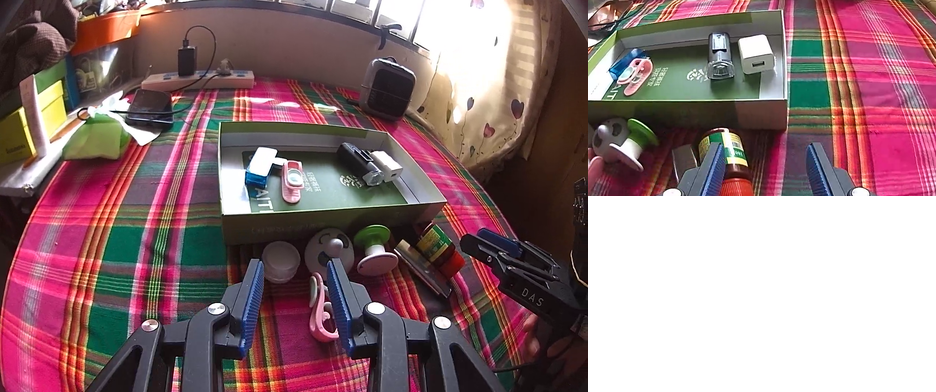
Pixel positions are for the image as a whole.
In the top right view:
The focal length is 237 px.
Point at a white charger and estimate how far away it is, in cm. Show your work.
Position in the image: (756, 60)
Edges: (740, 56), (772, 51)
Size in the image = √((772 − 740)² + (56 − 51)²) = 32 px
True size ≈ 3.2 cm
Depth = focal length × true size / size in the image = 237 × 3.2 / 32 = 23.7 cm
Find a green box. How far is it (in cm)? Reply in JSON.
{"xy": [672, 110], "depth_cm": 17.8}
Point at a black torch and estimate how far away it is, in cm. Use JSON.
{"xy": [719, 56], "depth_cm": 23.1}
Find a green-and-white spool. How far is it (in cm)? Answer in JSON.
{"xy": [632, 143], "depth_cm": 16.1}
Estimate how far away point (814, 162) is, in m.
0.102
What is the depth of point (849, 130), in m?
0.182
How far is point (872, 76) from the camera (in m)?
0.226
